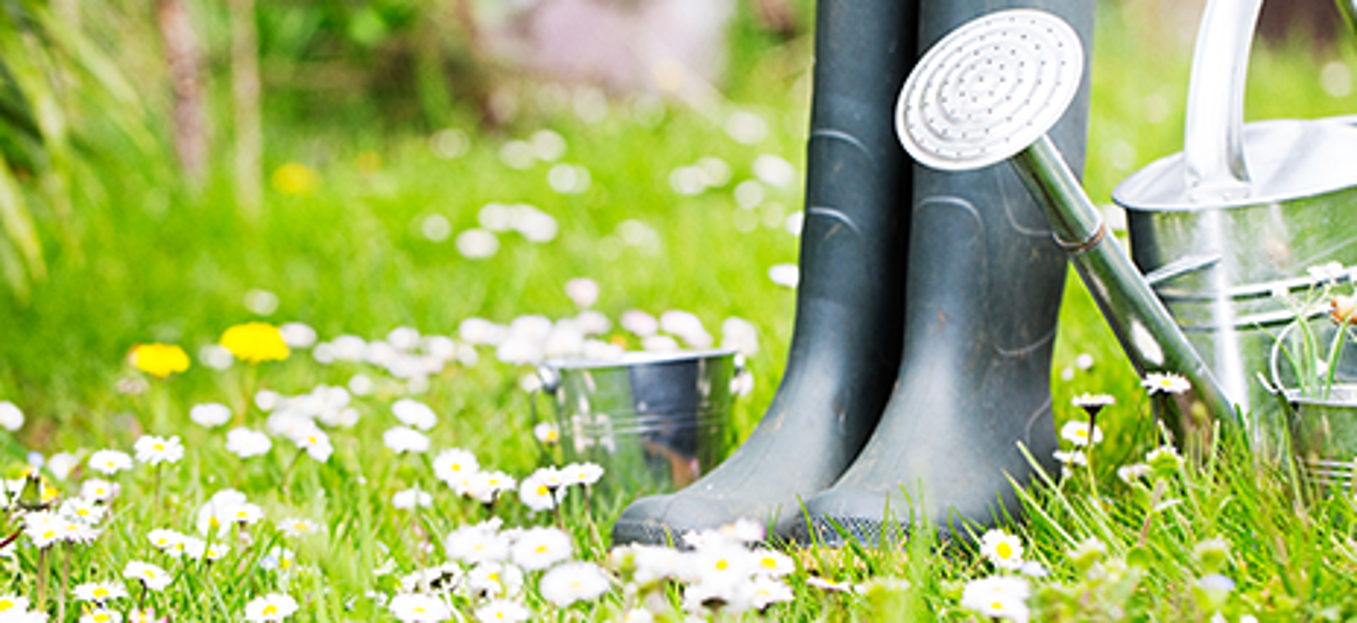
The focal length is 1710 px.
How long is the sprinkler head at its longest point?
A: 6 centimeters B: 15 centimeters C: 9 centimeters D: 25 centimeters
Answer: B
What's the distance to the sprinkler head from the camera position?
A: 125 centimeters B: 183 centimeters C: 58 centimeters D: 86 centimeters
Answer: A
